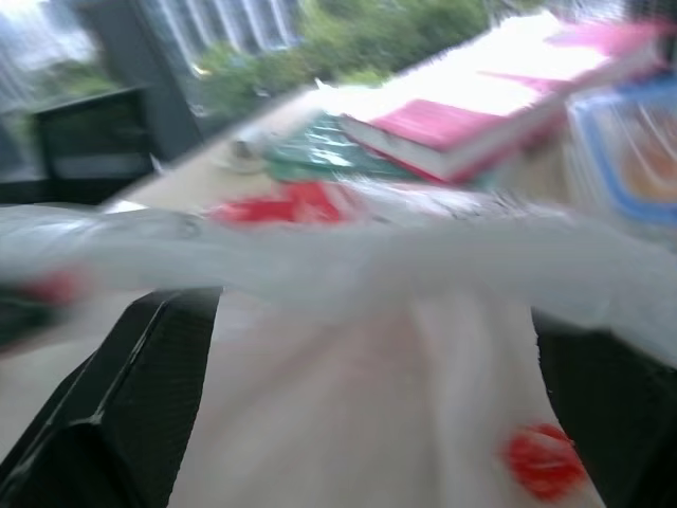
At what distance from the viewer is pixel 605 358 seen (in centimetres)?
6.7

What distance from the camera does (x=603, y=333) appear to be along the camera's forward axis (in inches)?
2.66

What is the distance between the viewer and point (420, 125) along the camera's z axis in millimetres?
327

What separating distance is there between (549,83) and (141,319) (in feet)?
1.142

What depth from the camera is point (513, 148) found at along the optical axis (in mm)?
312

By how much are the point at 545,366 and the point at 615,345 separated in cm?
2.1

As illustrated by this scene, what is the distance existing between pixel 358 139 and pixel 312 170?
0.055m

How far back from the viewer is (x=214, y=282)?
0.081 m

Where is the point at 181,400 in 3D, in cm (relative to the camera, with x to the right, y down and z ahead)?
(-2.7, 2.6, 7.4)

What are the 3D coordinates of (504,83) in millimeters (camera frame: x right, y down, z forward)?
(143, -144, 348)

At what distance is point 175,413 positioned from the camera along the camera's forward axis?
7.1cm

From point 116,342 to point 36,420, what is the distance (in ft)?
0.047

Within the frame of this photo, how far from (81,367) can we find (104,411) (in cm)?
1.1

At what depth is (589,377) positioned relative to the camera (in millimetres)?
71

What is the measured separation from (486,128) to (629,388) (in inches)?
10.43

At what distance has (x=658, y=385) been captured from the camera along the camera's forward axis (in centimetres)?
5.8

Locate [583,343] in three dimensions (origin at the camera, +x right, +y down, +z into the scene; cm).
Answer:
(4.3, 1.5, 7.2)

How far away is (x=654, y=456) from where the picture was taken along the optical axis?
2.37 inches
